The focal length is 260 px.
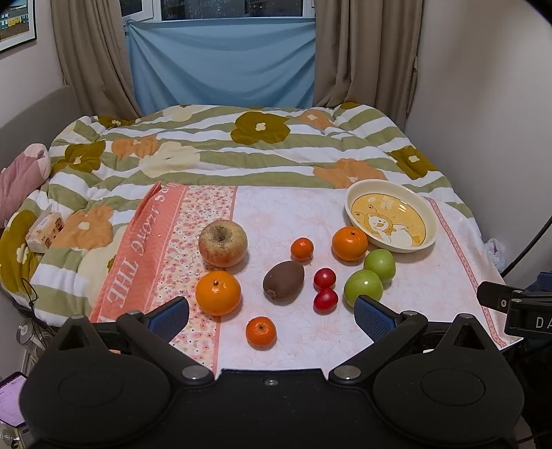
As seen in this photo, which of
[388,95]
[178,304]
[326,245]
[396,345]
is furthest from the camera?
[388,95]

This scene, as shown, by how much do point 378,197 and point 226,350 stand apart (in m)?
0.427

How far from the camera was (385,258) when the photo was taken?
14.02 inches

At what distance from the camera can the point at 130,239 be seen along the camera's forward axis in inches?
14.61

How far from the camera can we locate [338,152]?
3.163 ft

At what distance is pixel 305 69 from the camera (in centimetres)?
134.6

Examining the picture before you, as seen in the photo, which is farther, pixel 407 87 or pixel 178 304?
pixel 407 87

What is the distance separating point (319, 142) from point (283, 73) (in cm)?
76.0

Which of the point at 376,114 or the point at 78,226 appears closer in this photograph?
the point at 78,226

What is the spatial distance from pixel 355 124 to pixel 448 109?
1.763 ft

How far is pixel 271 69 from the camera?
134.1 cm

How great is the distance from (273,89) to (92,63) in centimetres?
117.0

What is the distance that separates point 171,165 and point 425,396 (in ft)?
3.338

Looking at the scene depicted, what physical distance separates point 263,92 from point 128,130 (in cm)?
85.1

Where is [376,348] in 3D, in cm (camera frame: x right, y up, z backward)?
(3.4, -3.5, -7.3)

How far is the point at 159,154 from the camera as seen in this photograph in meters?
0.961

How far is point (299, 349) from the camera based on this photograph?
1.022 feet

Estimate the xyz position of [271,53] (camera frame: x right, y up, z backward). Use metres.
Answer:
(-0.002, 1.126, -1.262)

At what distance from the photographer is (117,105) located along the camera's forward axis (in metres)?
1.236

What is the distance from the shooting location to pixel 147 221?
436 mm

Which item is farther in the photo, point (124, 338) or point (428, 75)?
point (428, 75)

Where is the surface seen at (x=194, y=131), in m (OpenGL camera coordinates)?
(-0.357, 0.499, -1.077)

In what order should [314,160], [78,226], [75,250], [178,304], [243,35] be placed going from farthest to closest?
[243,35] > [314,160] > [78,226] > [75,250] > [178,304]
